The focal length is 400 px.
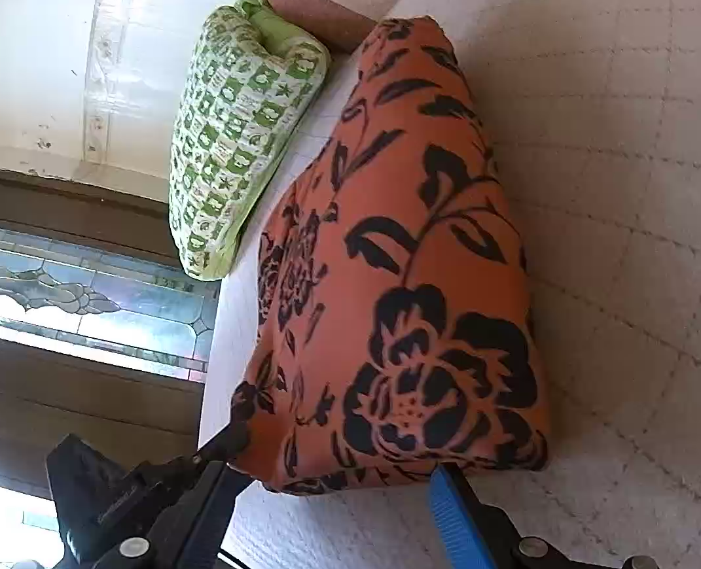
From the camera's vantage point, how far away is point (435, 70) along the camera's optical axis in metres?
0.197

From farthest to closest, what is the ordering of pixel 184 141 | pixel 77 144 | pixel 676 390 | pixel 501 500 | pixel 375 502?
pixel 77 144, pixel 184 141, pixel 375 502, pixel 501 500, pixel 676 390

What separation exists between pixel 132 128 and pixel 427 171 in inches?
51.26

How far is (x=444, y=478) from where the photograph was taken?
10.1 cm

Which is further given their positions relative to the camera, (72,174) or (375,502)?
(72,174)

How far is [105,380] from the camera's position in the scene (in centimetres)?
100.0

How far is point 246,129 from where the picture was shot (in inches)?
24.52

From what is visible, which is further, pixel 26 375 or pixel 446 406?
pixel 26 375

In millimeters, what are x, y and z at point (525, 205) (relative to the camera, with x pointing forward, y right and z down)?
(194, 89, -43)

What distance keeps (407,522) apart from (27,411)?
114.4 centimetres

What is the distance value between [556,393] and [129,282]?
132.2cm

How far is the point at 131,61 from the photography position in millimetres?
915

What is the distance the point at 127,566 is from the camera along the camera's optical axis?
5.7 centimetres

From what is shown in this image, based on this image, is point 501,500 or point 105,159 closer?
point 501,500

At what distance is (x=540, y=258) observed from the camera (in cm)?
17.6

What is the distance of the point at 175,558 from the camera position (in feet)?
0.210

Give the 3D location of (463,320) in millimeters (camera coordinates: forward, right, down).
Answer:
(137, 39, 12)

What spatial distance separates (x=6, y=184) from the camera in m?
0.994

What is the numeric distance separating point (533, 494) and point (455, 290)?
0.285ft

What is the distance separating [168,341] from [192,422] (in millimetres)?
279

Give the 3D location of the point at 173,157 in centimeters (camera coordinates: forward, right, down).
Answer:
(73.6, -34.6, -26.6)

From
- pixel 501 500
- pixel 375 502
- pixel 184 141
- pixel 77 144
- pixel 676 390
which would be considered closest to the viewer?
pixel 676 390

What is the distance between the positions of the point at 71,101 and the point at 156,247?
23.75 inches
